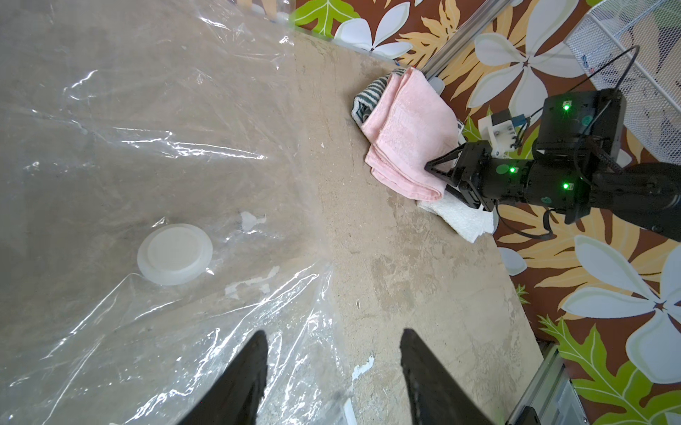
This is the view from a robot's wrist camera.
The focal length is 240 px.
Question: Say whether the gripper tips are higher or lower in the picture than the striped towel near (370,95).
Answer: lower

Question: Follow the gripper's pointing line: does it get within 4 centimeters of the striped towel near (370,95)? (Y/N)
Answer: N

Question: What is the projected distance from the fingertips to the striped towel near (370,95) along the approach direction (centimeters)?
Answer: ~38.6 centimeters

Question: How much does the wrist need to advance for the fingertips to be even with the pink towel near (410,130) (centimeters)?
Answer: ~35.9 centimeters

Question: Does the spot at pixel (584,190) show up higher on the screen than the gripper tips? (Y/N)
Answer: Y

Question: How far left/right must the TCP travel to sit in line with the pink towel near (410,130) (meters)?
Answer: 0.123 meters to the right

